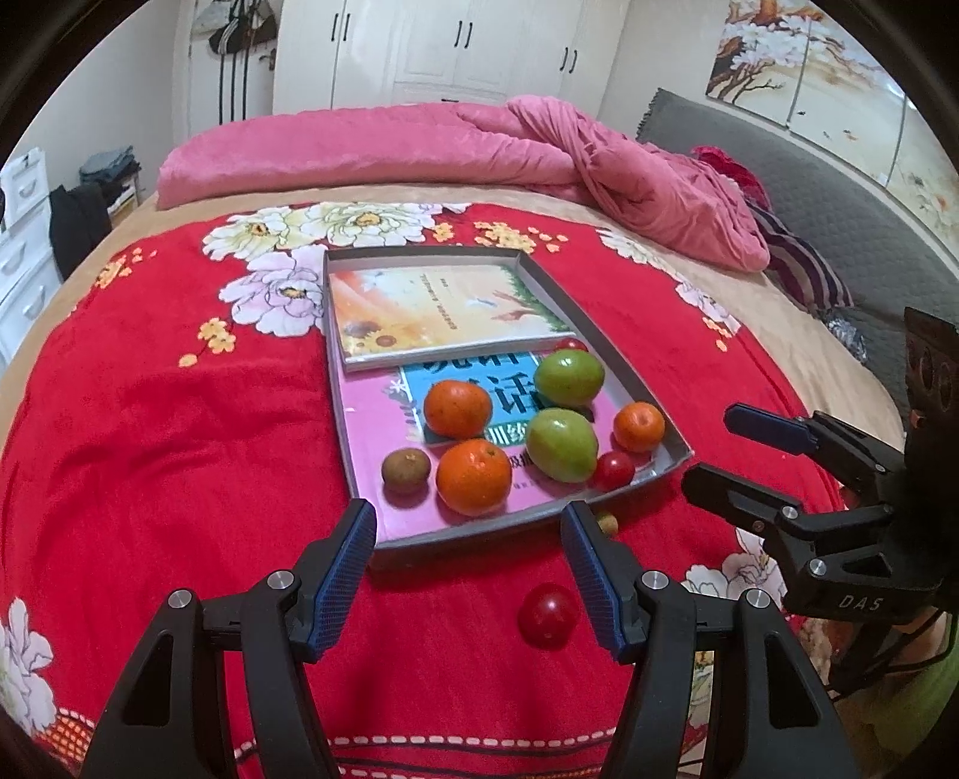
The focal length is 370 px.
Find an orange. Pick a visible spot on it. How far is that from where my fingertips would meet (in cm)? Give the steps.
Where the fingertips would meet: at (471, 507), depth ≈ 13.1 cm
Orange: at (474, 471), depth ≈ 18.4 cm
Ahead = object depth - fingertip depth = 18.4 - 13.1 = 5.3 cm
Right of the fingertips ≈ 0.1 cm
Down from the fingertips ≈ -0.4 cm
Total distance = √(ahead² + right² + down²) = √(5.3² + 0.1² + (-0.4)²) = 5.3 cm
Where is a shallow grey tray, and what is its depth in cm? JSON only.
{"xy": [624, 382], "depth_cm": 29.2}
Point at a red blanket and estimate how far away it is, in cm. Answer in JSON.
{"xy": [171, 447], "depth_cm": 19.1}
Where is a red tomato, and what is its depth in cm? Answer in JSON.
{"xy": [614, 471], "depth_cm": 21.6}
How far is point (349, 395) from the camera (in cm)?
24.8
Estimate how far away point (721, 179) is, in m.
0.878
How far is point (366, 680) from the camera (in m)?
0.136
